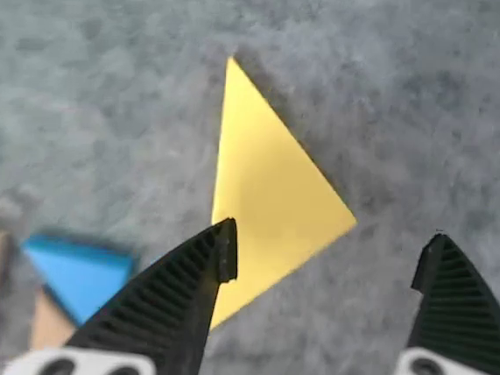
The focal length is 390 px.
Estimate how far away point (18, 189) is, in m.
0.13
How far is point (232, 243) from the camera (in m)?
0.12
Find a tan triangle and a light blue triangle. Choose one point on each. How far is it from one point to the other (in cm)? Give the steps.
Tan triangle: pixel (52, 328), depth ≈ 13.6 cm
Light blue triangle: pixel (83, 275), depth ≈ 13.4 cm
Difference across the image ≈ 2.2 cm
Depth difference = 13.6 - 13.4 = 0.2 cm
Total distance = sqrt(difference across the image^2 + depth difference^2) = sqrt(2.2^2 + 0.2^2) = 2.2 cm
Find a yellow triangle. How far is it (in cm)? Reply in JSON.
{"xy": [290, 214], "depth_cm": 13.8}
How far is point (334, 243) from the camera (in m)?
0.15
